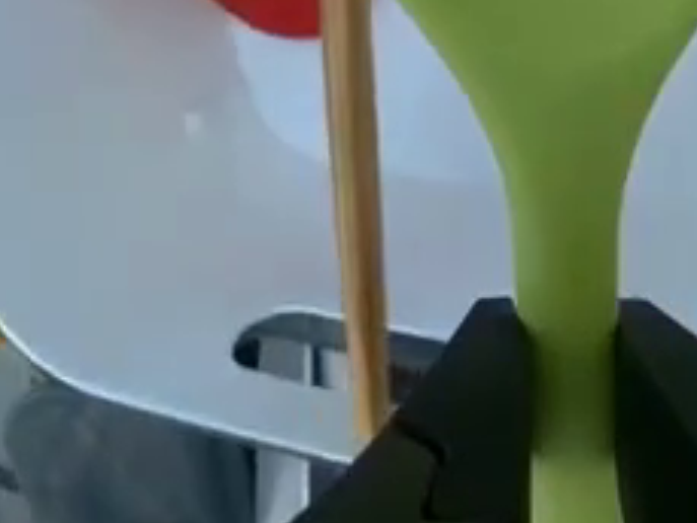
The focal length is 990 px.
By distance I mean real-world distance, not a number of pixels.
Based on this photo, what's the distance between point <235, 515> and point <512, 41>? 19.4 cm
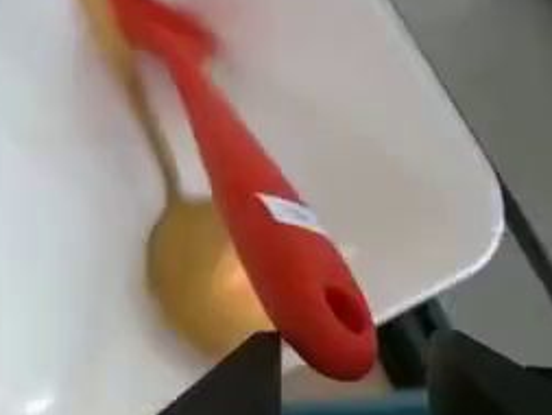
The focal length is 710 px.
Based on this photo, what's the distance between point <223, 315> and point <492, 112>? 161.6 cm
